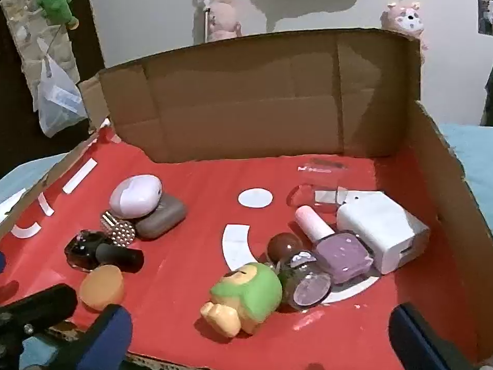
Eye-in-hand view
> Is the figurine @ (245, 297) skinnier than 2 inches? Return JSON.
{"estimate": true}
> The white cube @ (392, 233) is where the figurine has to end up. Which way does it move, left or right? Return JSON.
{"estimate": "right"}
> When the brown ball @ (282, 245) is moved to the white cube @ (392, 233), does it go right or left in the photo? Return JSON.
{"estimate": "right"}
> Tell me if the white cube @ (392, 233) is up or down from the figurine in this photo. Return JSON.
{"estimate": "up"}
